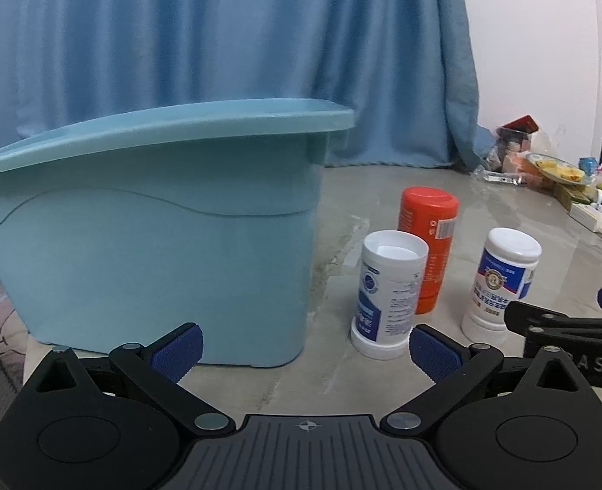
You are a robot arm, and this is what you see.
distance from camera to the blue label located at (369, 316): 225 mm
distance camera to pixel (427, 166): 800 mm
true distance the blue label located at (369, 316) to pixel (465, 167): 713 mm
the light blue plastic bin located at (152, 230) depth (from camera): 164 mm
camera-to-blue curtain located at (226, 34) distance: 651 mm
